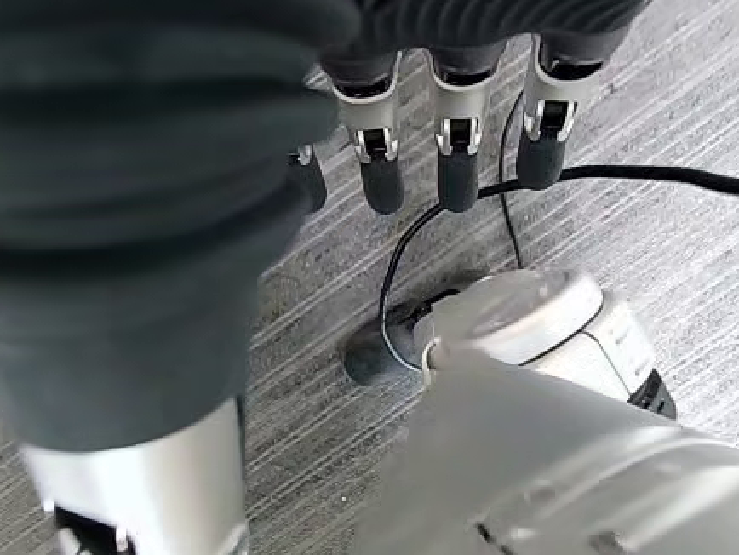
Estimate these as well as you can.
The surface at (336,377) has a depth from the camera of 62 centimeters.
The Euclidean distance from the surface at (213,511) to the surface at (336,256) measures 53 centimeters.
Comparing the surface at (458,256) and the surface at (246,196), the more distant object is the surface at (458,256).
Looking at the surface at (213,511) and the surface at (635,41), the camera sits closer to the surface at (213,511).
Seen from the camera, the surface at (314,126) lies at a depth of 7 centimeters.
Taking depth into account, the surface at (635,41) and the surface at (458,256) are 29 centimeters apart.
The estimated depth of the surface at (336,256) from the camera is 60 centimeters.
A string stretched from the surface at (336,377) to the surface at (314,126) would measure 56 centimeters.
